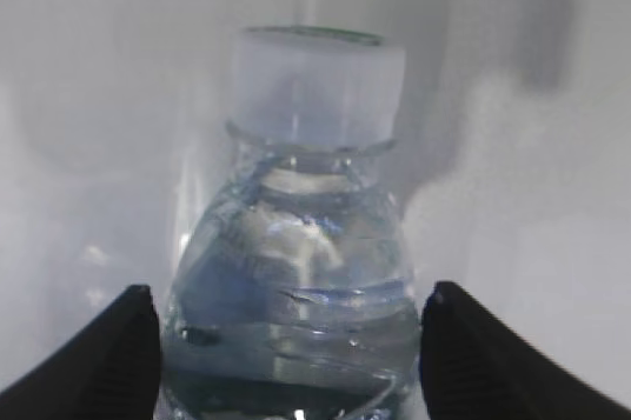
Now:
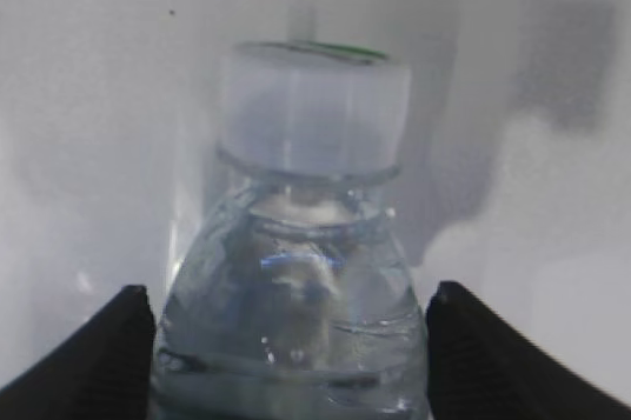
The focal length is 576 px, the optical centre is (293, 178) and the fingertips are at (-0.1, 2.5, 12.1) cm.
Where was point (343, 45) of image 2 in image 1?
[340, 29]
